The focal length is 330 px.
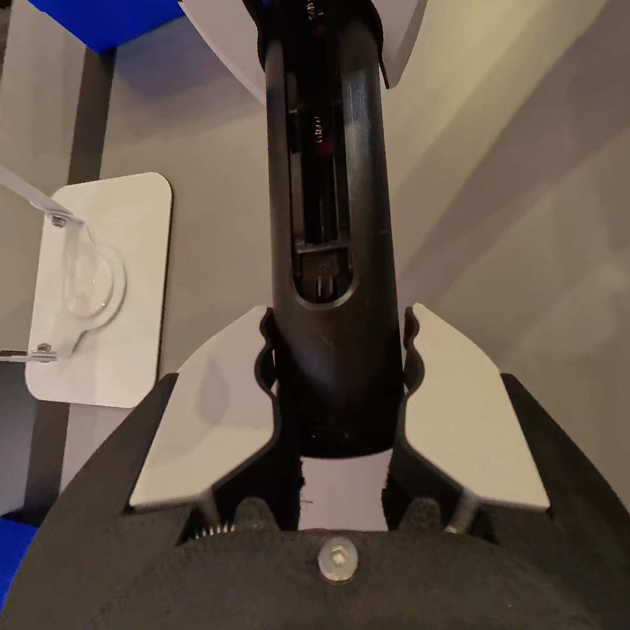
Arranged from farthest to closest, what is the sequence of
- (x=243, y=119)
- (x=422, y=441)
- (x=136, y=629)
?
(x=243, y=119), (x=422, y=441), (x=136, y=629)

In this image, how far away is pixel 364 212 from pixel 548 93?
0.222 m

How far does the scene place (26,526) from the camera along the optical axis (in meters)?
0.328

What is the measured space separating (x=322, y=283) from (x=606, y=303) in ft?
0.653

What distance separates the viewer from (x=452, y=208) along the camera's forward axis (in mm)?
236

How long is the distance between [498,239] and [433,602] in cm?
23.2

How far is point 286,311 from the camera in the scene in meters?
0.110

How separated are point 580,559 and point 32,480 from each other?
0.458 metres

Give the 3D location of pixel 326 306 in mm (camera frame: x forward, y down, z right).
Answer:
(105, -3, 5)

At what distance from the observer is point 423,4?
124mm

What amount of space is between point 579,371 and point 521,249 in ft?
0.287

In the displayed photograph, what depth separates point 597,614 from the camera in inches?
1.60

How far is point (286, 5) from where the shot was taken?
0.129m

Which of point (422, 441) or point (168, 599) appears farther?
point (422, 441)

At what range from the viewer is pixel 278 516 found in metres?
0.241

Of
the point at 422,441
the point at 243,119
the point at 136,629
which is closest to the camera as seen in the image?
the point at 136,629

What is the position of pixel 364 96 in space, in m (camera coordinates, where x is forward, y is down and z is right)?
(0.117, -0.076, 0.018)

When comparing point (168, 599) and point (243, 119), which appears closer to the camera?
point (168, 599)

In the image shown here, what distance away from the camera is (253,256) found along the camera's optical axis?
0.291 meters

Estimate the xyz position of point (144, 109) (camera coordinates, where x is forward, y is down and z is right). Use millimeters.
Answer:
(363, -210, -171)

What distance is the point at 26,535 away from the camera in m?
0.307

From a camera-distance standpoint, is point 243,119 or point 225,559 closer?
point 225,559

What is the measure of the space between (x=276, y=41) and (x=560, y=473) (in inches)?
6.34
